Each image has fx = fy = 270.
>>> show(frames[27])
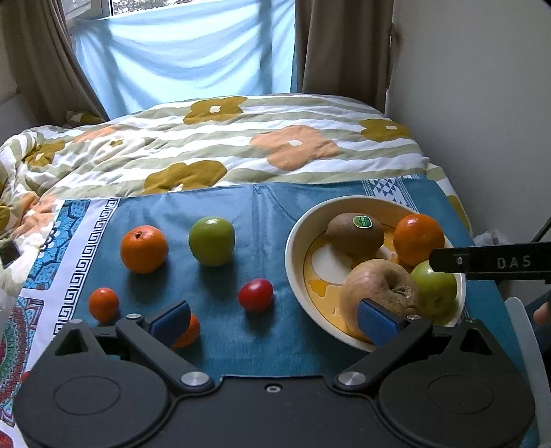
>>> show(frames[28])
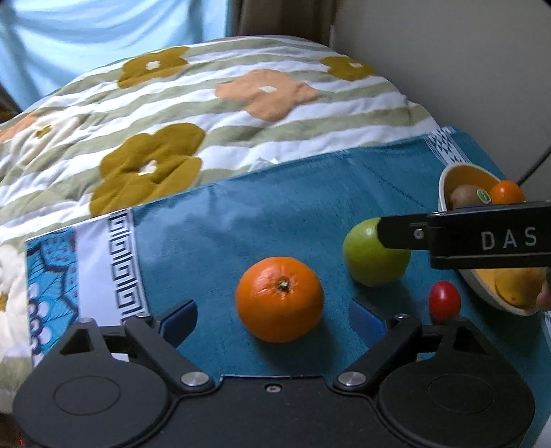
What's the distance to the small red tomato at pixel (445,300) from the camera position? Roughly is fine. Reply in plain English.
Roughly 7 inches.

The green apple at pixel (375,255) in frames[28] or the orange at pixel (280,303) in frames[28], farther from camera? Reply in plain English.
It would be the green apple.

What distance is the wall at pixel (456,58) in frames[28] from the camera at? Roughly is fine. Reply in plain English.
25 inches.

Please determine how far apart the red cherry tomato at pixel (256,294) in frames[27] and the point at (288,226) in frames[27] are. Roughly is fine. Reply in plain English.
That's roughly 5 inches.

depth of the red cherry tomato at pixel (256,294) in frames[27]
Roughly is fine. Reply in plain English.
About 9 inches from the camera.

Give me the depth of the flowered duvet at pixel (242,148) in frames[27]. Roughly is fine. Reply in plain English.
Maybe 32 inches.

